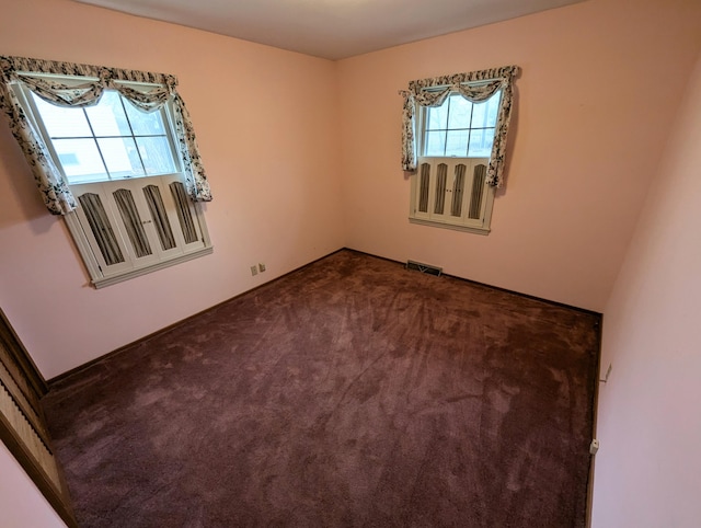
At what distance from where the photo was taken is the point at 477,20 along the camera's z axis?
2.42 metres

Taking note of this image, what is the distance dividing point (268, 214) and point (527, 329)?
295cm

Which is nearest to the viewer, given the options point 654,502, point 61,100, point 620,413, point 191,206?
point 654,502

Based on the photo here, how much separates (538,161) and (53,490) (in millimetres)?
3846

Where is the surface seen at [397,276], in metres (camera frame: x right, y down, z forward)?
(0.60, 0.16, 3.68)

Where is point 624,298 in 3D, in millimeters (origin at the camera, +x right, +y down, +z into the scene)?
(1893, 238, 1973)

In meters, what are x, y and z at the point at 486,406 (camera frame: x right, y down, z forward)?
(0.89, 0.93, 1.86)

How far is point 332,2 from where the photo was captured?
2.03m

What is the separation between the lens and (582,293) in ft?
9.03

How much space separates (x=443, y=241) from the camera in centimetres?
351

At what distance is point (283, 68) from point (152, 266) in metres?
2.46

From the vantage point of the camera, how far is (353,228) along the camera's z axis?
4.40 metres

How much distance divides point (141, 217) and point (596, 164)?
384cm

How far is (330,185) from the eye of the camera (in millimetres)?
4086

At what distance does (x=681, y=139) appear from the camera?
67.2 inches

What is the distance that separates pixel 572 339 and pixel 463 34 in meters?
2.89

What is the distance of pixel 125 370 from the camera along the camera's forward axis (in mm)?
2295

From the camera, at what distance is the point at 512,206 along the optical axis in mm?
2889

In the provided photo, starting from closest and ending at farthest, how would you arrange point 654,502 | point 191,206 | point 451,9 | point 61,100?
point 654,502 → point 61,100 → point 451,9 → point 191,206

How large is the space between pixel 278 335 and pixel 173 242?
4.29 ft

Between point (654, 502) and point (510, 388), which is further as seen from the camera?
point (510, 388)

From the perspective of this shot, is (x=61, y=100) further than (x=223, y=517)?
Yes
